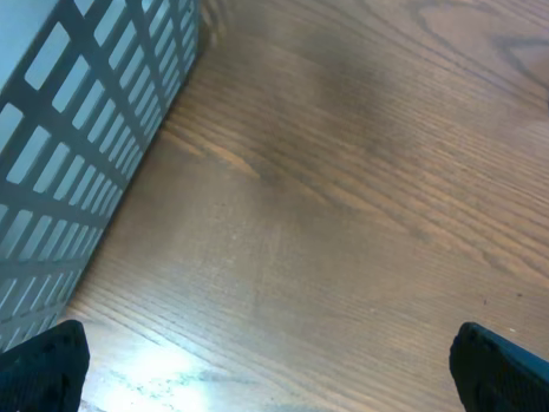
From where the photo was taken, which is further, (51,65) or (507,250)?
(507,250)

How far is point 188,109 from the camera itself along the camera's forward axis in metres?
0.389

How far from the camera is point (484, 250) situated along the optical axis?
1.301 ft

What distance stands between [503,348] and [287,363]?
30.6cm

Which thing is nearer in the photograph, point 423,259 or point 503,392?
point 503,392

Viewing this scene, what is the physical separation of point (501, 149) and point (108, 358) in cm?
45.1

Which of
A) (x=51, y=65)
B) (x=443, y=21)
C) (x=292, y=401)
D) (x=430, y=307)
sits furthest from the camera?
(x=443, y=21)

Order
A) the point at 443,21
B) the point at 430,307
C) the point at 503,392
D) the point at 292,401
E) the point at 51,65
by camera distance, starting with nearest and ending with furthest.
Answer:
the point at 503,392 → the point at 51,65 → the point at 292,401 → the point at 430,307 → the point at 443,21

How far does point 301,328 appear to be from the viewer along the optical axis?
14.38 inches

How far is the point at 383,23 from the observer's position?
1.409 feet

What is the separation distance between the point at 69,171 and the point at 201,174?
0.182 m

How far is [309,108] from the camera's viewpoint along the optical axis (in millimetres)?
403

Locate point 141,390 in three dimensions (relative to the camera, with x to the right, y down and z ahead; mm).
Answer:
(-121, 167, 342)

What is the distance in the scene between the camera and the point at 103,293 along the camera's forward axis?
35.2cm

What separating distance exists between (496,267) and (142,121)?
367 mm

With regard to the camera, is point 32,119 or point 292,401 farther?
point 292,401

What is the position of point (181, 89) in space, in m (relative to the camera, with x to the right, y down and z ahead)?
(-0.096, -0.120, 0.392)

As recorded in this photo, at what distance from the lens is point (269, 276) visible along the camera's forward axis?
37.0 cm

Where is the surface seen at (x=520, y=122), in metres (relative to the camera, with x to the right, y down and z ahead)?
(0.271, -0.093, 0.426)

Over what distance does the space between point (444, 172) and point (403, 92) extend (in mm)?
97

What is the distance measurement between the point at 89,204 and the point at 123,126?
0.057 metres

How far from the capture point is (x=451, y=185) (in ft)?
1.328

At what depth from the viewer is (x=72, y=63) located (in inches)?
6.28
